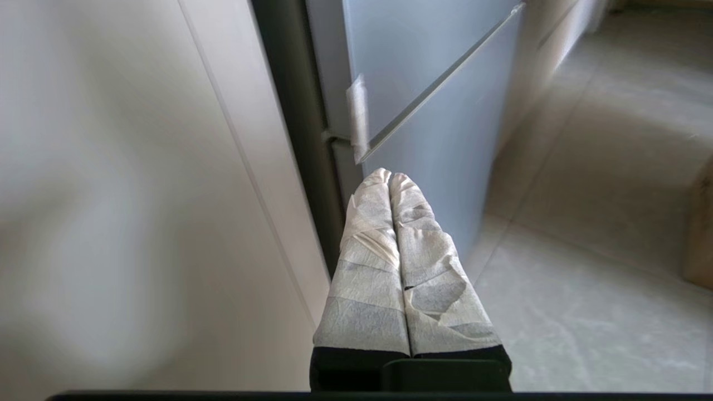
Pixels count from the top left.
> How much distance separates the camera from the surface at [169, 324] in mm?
The surface at [169, 324] sits 364 millimetres from the camera.
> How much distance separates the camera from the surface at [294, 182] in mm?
The surface at [294, 182] appears at a camera distance of 471 millimetres.
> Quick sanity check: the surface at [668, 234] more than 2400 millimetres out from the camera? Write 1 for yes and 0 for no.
0
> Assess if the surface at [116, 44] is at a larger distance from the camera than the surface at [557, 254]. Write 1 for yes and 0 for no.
0
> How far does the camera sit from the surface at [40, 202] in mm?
Measured from the camera, the surface at [40, 202] is 238 millimetres away.
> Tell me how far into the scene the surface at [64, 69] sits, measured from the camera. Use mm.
From where the picture was taken, the surface at [64, 69] is about 225 millimetres away.
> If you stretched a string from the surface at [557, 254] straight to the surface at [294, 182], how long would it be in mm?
The direct distance between the surface at [557, 254] and the surface at [294, 182] works out to 1073 millimetres.
